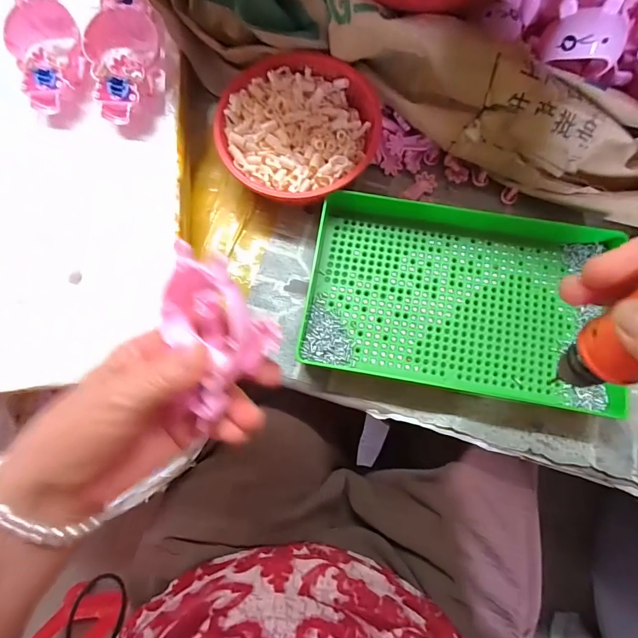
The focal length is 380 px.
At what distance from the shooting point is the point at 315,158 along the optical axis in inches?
12.40

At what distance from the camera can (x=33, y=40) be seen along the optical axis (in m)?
0.337

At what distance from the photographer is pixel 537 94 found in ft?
0.931

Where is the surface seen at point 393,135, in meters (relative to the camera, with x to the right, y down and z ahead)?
(0.067, -0.166, 0.344)

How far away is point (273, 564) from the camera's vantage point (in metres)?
0.316

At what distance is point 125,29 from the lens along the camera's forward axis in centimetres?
33.2

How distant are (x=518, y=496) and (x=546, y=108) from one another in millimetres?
323

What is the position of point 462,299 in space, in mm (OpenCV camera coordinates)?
(121, -17, 321)

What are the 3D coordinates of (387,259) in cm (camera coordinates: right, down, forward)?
(5.9, -5.2, 33.1)

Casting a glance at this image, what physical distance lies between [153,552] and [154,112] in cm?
41.4

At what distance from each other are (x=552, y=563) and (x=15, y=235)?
3.693ft

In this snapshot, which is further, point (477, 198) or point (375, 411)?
point (477, 198)

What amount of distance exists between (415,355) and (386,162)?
181mm

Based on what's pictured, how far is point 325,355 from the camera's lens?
0.305 metres

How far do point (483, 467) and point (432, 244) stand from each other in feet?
0.671

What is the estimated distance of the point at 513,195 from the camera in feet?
1.122

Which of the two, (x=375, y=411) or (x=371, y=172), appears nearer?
(x=375, y=411)

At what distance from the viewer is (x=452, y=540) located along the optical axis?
34.2cm

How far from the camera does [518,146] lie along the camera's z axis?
317mm

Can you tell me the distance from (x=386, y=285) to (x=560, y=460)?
197 millimetres
